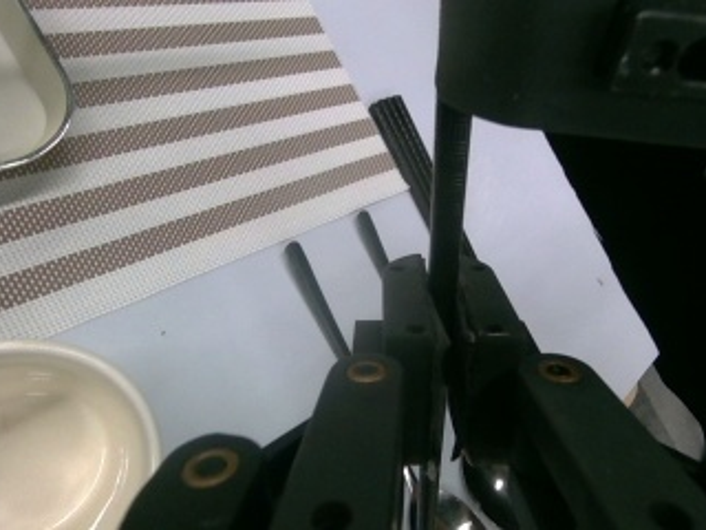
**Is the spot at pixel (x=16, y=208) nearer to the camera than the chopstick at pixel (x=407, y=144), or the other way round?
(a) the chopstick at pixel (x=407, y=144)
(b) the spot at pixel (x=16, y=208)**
b

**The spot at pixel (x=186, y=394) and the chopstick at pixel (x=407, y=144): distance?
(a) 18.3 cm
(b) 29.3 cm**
a

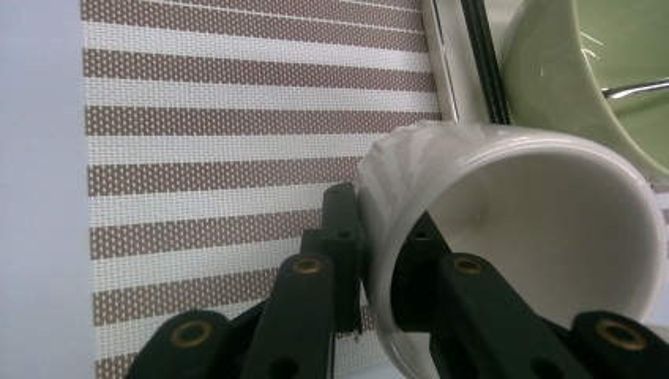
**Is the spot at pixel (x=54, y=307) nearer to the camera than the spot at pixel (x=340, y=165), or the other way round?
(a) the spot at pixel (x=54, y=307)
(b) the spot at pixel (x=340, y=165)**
a

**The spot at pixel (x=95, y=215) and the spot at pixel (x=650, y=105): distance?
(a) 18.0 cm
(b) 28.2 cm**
b

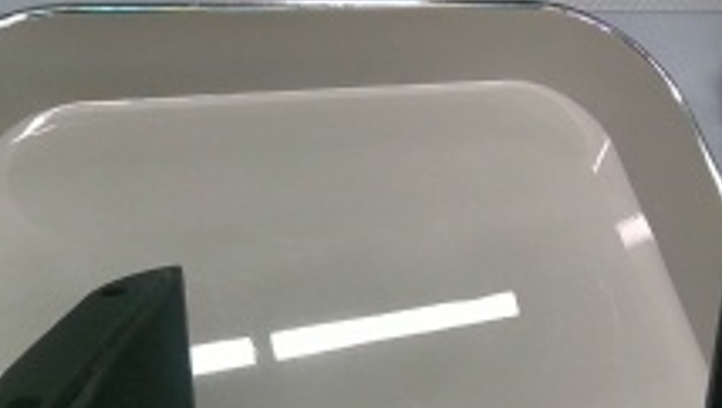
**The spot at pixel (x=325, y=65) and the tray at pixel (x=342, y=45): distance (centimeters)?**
0.5 cm

